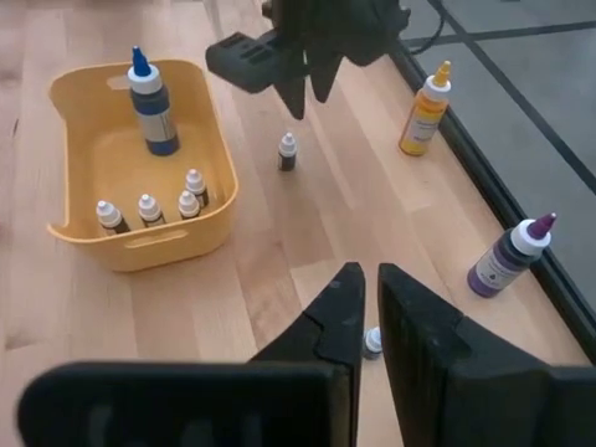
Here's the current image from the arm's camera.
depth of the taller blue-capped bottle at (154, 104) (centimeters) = 39.8
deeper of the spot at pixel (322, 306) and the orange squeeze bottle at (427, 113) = orange squeeze bottle at (427, 113)
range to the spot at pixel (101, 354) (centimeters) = 33.3
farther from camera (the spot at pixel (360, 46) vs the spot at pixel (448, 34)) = spot at pixel (448, 34)
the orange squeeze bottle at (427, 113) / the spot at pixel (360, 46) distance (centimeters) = 14.7
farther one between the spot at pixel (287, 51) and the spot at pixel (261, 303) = spot at pixel (261, 303)
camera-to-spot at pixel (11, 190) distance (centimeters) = 41.5
